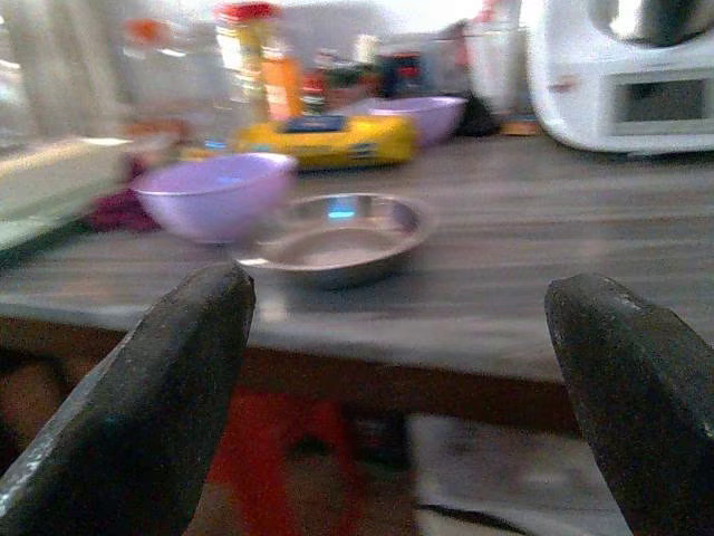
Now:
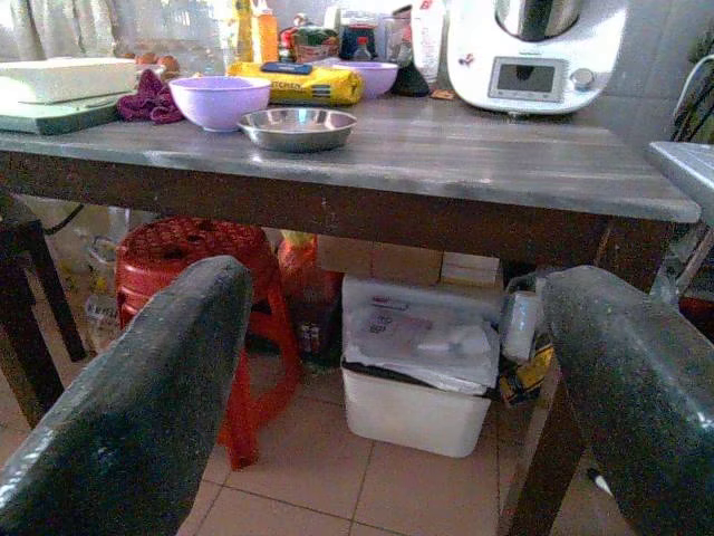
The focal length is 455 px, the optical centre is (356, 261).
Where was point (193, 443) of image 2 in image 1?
on the gripper
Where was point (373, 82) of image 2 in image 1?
[426, 126]
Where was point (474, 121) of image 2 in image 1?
[582, 174]
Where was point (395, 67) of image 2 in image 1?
[453, 102]
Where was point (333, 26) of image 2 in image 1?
[366, 58]
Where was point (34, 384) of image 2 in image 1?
out of view
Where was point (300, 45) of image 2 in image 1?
[328, 88]
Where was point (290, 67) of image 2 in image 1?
[317, 122]
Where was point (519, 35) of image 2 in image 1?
[640, 39]
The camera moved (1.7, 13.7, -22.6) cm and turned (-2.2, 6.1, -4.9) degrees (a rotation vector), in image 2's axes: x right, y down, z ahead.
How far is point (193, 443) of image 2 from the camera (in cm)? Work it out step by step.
In image 1: it moves with the camera, so can't triangulate
Estimated depth: about 7.1 cm
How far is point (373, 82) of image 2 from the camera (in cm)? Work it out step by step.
In image 1: (426, 126)
Lens distortion: small
Corrected for the turn = (426, 126) rotated by (2.2, -6.1, 4.9) degrees = (390, 113)
Parallax in y = 113 - 82 = 31 px
Pixels from centre = 113 - 261 = -148 px
Depth = (focal length * move down - pixels from centre * move ahead) / parallax = (455 * 13.7 - (-148) * (-22.6)) / 31 = (6233.5 - 3344.8) / 31 = 2888.7 / 31 = 93.2 cm
